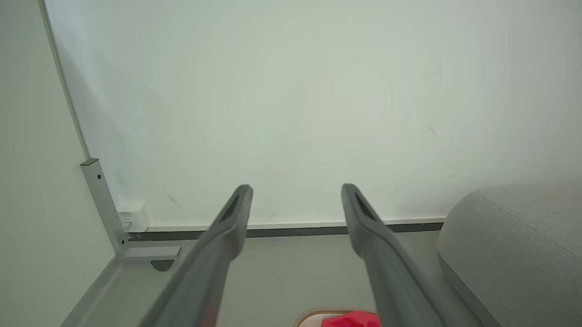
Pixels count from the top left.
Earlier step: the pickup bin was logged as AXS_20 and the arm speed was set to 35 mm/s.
Say the depth of the spot at (185,239). Give it in centimeters. Approx. 82.9cm
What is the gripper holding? Nothing
camera to the spot at (98,125) longer than camera to the spot at pixel (518,245)? Yep
depth from camera for the spot at (446,292)
Give it in centimeters. Approx. 65.5cm
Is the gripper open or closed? Open
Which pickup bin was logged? The pickup bin was logged as AXS_20.
The spot at (66,66) is how far from the camera (centimeters)? Approx. 57.2cm
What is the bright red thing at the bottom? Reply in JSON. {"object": "red item, possibly cloth, in a round-edged container"}
